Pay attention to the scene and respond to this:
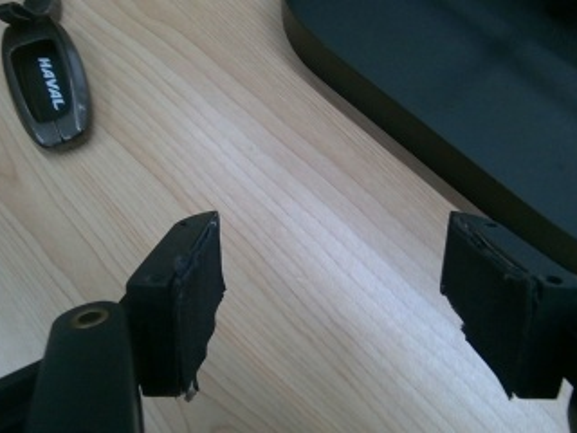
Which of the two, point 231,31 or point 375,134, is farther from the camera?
point 231,31

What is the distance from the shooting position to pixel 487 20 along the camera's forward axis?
0.796 feet

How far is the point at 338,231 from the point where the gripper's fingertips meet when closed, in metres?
0.09

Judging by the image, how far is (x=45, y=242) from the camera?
0.21 meters

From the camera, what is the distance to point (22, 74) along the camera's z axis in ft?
0.72

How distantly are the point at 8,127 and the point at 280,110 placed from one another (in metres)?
0.16

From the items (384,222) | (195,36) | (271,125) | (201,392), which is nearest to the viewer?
(201,392)

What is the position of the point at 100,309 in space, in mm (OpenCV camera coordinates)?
(-32, 16, 68)

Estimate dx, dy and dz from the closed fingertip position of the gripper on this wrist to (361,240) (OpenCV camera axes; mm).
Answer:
(26, 6, 88)

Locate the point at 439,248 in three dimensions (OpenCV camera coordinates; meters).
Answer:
(0.077, 0.016, 0.197)

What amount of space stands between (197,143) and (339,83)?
87 mm

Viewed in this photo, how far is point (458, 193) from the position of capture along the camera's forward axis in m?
0.21

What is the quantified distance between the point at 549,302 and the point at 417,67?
0.658 ft

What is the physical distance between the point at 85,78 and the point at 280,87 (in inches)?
4.36

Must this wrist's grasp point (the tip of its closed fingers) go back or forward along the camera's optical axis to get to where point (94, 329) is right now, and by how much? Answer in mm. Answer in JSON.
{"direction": "back", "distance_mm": 49}

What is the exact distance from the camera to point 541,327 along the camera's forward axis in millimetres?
66

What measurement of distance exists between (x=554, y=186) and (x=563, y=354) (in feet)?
0.56

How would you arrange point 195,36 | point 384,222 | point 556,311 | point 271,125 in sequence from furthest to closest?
1. point 195,36
2. point 271,125
3. point 384,222
4. point 556,311

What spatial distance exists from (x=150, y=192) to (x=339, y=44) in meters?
0.14

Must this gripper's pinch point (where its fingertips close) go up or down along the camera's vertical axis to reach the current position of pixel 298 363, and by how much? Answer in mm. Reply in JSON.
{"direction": "down", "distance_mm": 62}

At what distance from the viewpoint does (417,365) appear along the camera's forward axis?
0.589 ft

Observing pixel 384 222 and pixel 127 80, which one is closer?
pixel 384 222

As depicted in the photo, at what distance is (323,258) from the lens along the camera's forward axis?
7.77 inches

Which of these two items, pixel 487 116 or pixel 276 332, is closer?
pixel 276 332

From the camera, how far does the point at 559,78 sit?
22.6 centimetres

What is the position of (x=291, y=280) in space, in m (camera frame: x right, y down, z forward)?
(0.001, 0.032, 0.195)

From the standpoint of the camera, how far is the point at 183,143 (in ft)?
0.73
